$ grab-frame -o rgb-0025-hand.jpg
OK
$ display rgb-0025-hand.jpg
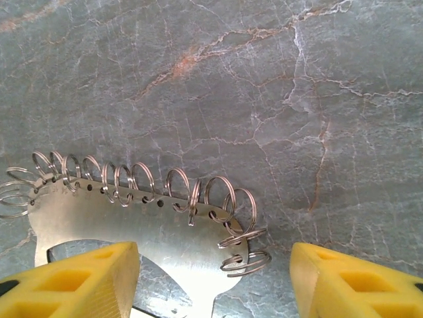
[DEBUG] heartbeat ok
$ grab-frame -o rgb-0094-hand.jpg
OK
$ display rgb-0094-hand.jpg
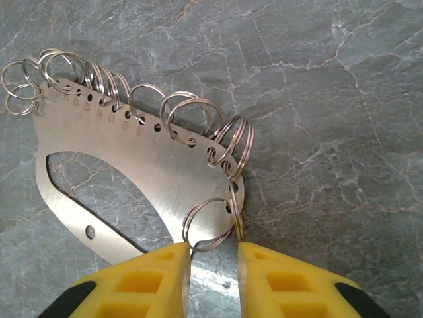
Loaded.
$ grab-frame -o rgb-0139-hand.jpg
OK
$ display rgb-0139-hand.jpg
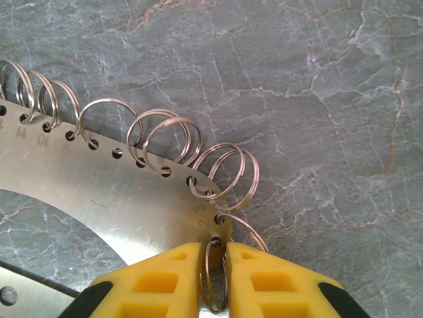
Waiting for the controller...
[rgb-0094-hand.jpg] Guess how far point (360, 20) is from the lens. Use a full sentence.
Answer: From the look of it, point (360, 20) is 8.8 centimetres from the camera.
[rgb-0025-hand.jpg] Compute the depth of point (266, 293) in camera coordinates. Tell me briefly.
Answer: The camera's distance to point (266, 293) comes out to 12.0 centimetres.
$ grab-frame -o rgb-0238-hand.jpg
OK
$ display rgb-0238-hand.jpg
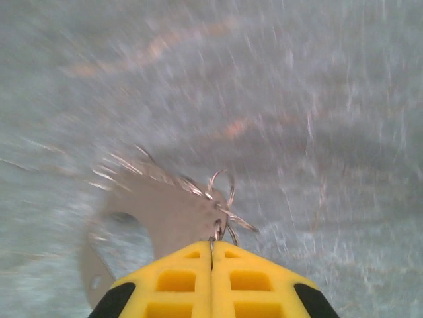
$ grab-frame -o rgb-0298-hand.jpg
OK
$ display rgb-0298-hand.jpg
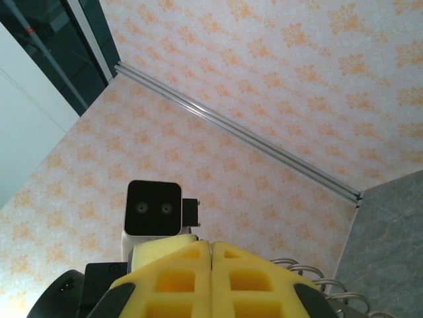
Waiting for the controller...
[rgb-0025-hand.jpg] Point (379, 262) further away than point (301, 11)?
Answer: No
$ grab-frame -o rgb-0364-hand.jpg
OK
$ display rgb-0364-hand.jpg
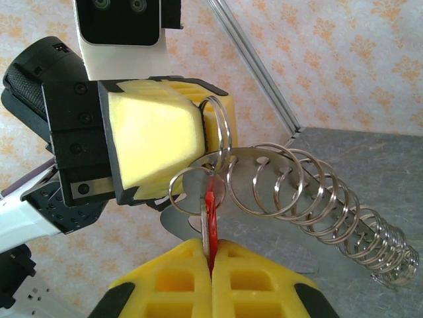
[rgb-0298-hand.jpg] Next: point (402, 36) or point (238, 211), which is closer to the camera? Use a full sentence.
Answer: From the camera's viewpoint, the closer of point (402, 36) and point (238, 211) is point (402, 36).
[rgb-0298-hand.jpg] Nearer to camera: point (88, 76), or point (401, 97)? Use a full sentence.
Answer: Measured from the camera, the closer of point (88, 76) and point (401, 97) is point (401, 97).
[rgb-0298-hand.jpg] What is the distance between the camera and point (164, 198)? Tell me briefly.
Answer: The camera sees point (164, 198) at a depth of 19.9 centimetres.
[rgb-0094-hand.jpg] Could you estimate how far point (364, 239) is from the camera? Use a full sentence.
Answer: From where the picture was taken, point (364, 239) is about 8.7 centimetres away.
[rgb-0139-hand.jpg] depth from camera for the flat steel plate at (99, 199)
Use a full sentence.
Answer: The flat steel plate at (99, 199) has a depth from the camera of 10.1 centimetres.
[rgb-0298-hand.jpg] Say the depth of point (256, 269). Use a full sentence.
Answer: From where the picture was taken, point (256, 269) is about 7.0 centimetres away.
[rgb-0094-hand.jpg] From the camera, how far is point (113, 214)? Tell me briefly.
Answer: The distance between the lens and point (113, 214) is 13.7 centimetres.
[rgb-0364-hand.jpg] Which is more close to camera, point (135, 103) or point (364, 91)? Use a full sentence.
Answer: Between point (364, 91) and point (135, 103), the nearer to the camera turns out to be point (135, 103).
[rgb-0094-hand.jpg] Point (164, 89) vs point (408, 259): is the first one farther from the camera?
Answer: Yes
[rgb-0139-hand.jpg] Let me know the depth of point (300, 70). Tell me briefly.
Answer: The depth of point (300, 70) is 9.9 centimetres.
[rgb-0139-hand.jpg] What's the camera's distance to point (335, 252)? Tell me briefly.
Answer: The image puts point (335, 252) at a depth of 9.8 centimetres.
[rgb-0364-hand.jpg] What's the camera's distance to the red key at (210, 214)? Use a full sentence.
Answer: The camera depth at the red key at (210, 214) is 8.7 centimetres.
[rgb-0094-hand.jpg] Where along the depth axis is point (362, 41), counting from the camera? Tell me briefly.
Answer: Point (362, 41) has a depth from the camera of 8.7 centimetres.
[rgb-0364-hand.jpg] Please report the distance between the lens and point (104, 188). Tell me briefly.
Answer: The z-distance from the camera to point (104, 188) is 15.0 centimetres.
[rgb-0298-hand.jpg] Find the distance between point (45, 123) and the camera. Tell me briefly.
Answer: The z-distance from the camera to point (45, 123) is 231.3 centimetres.
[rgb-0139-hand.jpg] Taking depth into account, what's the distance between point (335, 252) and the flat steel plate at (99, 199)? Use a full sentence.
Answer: The Euclidean distance from point (335, 252) to the flat steel plate at (99, 199) measures 9.4 centimetres.
